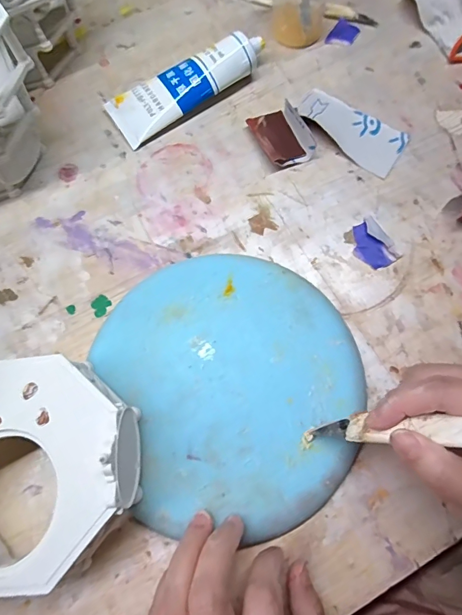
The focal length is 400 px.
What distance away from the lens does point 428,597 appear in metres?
0.36

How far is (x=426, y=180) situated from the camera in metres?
0.32

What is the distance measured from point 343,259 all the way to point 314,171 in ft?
0.27

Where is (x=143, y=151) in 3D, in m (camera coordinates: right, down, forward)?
(-0.075, -0.134, 0.336)

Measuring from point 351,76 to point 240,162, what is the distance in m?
0.14

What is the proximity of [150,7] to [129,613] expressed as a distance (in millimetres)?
508

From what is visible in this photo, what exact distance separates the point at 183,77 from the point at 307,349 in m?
0.25

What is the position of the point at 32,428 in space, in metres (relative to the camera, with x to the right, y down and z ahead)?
(-0.108, 0.066, 0.224)

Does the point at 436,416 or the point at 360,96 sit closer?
the point at 436,416

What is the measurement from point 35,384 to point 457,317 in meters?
0.28

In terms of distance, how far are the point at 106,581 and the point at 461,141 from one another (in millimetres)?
416

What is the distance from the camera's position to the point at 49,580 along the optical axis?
204 mm

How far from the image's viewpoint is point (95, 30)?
383 mm

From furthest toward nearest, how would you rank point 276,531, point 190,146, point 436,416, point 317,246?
point 190,146 > point 317,246 > point 276,531 > point 436,416

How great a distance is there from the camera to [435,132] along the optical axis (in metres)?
0.34

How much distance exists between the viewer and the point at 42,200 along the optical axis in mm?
323

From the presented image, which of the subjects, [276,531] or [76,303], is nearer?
[276,531]

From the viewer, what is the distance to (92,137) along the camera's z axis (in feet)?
1.12

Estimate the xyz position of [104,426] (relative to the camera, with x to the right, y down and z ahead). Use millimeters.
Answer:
(-67, 63, 216)

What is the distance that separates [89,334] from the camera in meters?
0.29

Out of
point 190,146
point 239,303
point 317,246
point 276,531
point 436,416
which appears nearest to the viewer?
point 436,416

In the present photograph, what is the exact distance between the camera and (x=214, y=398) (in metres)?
0.26

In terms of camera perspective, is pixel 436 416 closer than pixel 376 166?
Yes
